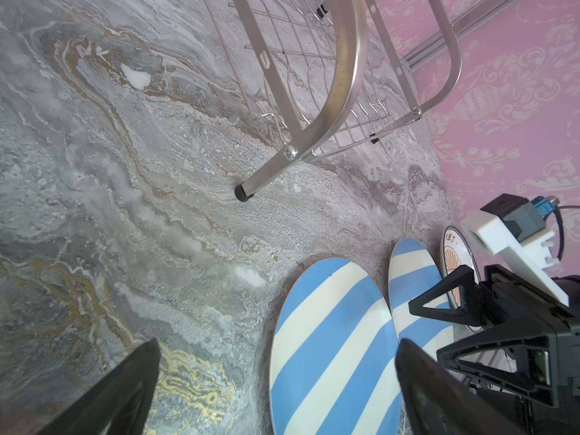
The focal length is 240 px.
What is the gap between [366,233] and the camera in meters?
0.36

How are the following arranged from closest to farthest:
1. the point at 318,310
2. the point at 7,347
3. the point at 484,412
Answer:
the point at 484,412, the point at 7,347, the point at 318,310

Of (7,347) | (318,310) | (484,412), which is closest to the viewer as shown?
(484,412)

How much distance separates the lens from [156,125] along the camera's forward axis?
0.19 meters

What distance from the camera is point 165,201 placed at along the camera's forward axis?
0.593 feet

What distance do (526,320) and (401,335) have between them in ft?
0.53

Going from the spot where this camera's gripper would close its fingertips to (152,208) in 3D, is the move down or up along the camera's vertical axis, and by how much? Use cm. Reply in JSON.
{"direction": "up", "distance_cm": 5.5}

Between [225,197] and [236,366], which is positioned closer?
[236,366]

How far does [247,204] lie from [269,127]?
99 millimetres

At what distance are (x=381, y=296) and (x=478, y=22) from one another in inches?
30.30

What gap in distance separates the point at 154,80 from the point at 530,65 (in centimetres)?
82.7

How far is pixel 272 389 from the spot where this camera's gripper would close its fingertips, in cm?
12.3

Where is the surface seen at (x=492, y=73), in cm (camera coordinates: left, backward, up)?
(-52.1, -65.5, 35.0)

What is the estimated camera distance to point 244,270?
213 millimetres

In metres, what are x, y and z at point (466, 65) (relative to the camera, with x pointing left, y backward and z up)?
(-0.485, -0.694, 0.393)

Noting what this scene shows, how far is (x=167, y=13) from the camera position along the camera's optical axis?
22.2cm

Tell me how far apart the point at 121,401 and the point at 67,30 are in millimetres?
227

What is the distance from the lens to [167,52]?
0.695 feet

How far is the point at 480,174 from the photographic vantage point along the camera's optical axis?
26.76 inches

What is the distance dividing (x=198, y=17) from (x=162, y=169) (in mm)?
171

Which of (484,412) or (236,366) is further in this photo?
(236,366)

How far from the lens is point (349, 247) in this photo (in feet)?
1.06

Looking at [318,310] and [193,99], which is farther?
[318,310]

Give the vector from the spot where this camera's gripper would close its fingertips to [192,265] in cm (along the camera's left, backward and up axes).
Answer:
(7.0, -8.8, 1.5)

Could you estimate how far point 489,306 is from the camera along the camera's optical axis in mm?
283

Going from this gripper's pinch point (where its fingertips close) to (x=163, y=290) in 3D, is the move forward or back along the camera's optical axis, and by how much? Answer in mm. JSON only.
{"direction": "forward", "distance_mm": 71}

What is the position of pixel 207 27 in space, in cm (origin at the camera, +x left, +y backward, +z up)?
(8.8, -25.1, 18.9)
